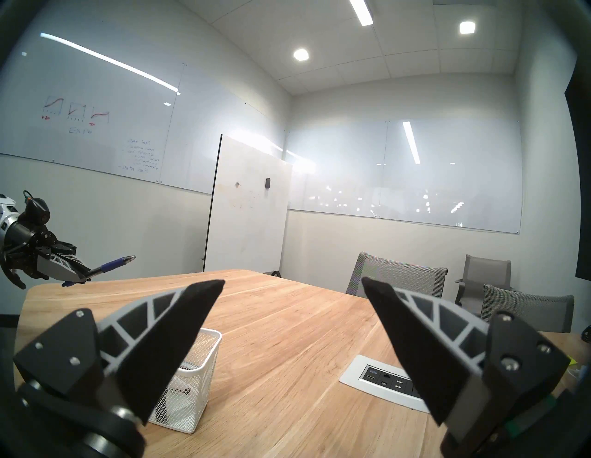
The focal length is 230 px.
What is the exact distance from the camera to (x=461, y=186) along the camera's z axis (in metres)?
2.136

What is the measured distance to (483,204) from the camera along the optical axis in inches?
78.83

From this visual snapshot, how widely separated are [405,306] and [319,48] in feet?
9.983

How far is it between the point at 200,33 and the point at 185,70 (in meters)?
0.501

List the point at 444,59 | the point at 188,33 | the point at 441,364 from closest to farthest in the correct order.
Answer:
1. the point at 441,364
2. the point at 188,33
3. the point at 444,59

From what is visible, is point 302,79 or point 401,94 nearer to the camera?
point 401,94

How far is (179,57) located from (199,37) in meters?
0.384

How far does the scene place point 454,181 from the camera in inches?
85.64

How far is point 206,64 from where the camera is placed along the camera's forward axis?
2.153 metres

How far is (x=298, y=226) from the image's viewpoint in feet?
10.478

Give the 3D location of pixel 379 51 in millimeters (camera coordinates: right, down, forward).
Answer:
(971, -1897, 2206)

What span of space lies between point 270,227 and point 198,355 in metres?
2.627

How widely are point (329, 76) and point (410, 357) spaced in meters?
3.411

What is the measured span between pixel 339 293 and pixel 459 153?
2.232m

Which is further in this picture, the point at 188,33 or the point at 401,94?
the point at 401,94

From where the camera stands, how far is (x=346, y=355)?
0.472m

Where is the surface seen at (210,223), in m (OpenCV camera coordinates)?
(-0.790, 0.003, 2.161)

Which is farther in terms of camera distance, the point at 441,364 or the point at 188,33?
the point at 188,33

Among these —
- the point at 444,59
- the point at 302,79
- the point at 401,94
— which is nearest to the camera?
the point at 444,59

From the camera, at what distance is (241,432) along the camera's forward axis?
24.4cm

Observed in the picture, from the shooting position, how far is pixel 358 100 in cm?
283.9

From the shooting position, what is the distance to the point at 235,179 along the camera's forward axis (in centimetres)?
235.1

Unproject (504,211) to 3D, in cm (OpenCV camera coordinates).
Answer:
(209.3, -11.4, 188.7)
